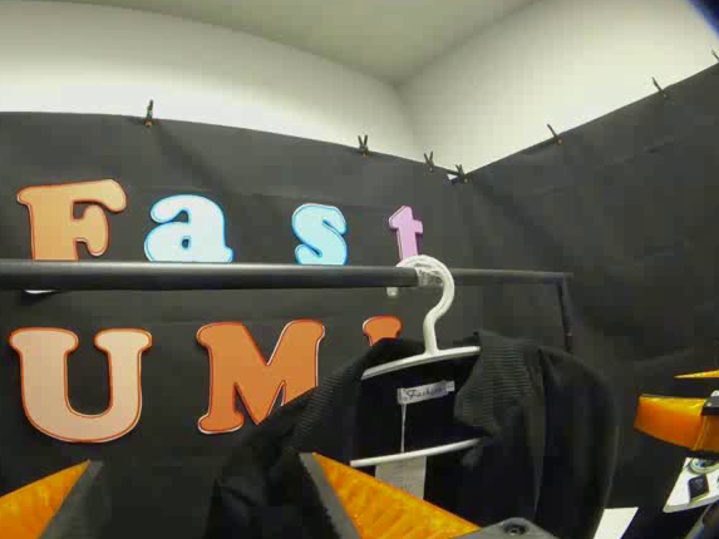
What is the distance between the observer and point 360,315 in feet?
3.81

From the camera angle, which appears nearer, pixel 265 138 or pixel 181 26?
pixel 265 138

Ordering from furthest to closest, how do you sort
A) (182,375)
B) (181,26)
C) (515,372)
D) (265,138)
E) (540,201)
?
(181,26) → (540,201) → (265,138) → (182,375) → (515,372)

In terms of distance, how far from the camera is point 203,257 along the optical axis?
36.57 inches

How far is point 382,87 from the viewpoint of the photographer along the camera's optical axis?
290.9 centimetres

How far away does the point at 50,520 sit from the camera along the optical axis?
0.07 meters

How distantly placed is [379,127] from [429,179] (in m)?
1.17

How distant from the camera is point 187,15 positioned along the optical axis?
6.358 feet

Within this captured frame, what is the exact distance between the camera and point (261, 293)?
984 millimetres

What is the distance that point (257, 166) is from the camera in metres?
1.16

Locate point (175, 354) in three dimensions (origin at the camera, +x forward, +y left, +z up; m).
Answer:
(0.797, 0.397, -0.216)

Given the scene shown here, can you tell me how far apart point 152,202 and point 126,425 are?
0.63m

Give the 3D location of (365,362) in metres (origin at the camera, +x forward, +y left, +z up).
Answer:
(0.328, -0.008, -0.086)

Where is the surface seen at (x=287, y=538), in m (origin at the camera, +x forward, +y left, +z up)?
(0.251, 0.032, -0.240)

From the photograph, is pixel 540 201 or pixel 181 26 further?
pixel 181 26

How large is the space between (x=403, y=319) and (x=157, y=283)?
1.11 m

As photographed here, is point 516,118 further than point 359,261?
Yes

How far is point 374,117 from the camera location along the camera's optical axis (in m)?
2.64

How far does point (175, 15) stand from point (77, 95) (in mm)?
1111

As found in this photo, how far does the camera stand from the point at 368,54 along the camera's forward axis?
271.1 cm

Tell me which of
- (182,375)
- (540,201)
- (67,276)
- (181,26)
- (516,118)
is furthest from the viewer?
(516,118)

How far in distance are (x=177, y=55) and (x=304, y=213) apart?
1537 mm

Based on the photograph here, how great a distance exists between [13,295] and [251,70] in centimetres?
205.0
